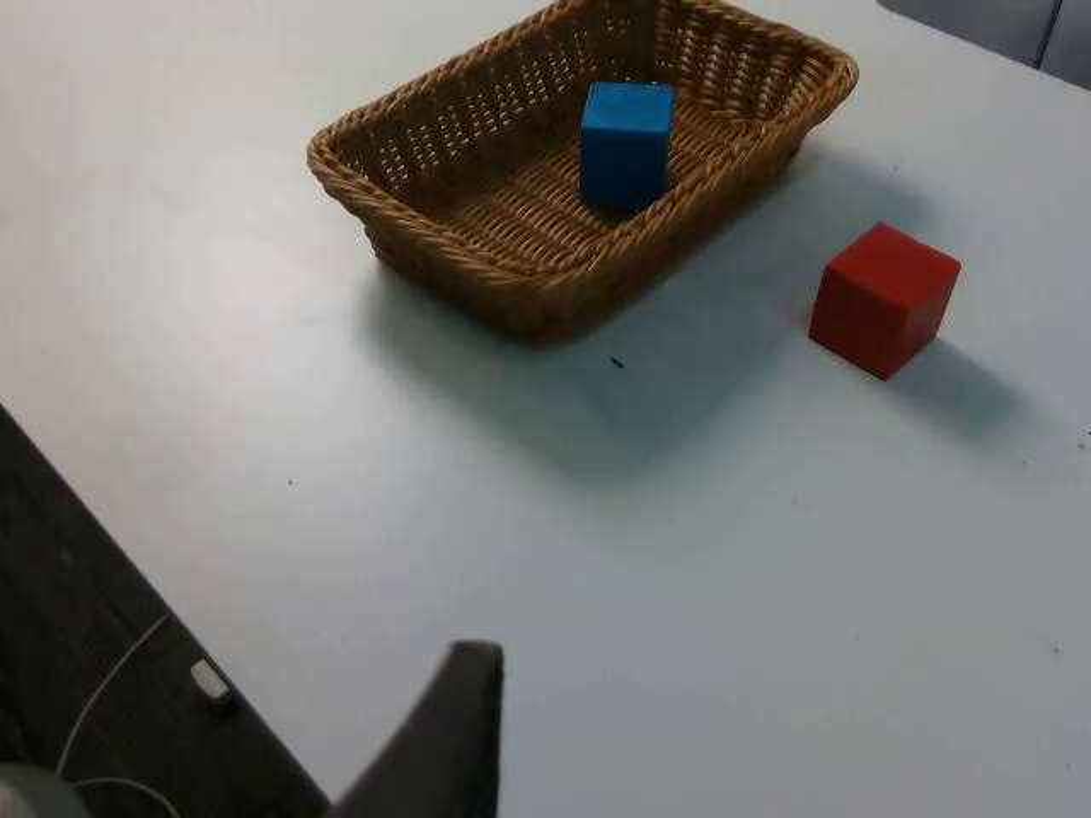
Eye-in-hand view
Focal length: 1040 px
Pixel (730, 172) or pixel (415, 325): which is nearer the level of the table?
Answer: pixel (415, 325)
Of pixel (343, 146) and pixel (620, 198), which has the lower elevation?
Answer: pixel (620, 198)
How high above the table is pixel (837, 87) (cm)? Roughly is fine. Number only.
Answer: 7
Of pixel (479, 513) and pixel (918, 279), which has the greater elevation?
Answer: pixel (918, 279)
